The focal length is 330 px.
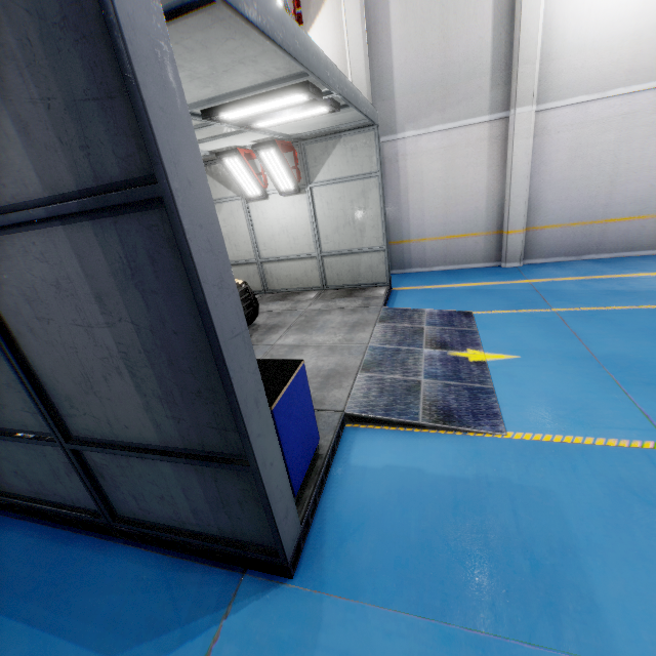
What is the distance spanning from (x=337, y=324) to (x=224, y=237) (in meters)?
5.29

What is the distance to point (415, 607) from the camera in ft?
8.25

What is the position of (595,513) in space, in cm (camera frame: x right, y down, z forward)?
(241, 167, 296)

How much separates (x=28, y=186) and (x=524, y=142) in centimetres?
1042

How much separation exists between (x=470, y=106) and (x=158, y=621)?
11559 mm

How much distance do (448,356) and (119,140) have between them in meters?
5.29

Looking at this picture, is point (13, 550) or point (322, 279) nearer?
point (13, 550)

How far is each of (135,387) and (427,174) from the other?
32.3 ft

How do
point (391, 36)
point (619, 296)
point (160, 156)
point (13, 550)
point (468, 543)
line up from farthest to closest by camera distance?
1. point (391, 36)
2. point (619, 296)
3. point (13, 550)
4. point (468, 543)
5. point (160, 156)

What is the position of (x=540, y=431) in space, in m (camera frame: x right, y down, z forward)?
(2.54, 1.23, 3.92)

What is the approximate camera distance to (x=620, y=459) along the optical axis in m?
3.41

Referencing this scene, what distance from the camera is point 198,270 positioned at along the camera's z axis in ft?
5.87

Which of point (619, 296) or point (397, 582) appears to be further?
point (619, 296)

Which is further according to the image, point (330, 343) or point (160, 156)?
point (330, 343)

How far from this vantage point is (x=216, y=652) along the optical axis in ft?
8.02

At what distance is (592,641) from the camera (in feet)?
7.20

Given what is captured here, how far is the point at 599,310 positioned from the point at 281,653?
757cm

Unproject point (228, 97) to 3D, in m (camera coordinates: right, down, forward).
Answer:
(-1.24, -2.85, 4.06)

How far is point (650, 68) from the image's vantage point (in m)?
7.58

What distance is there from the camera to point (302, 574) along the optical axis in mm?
2852

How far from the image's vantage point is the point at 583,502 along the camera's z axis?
3.05 metres

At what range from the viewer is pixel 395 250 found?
10.9 m

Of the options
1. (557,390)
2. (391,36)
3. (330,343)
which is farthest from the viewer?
(391,36)
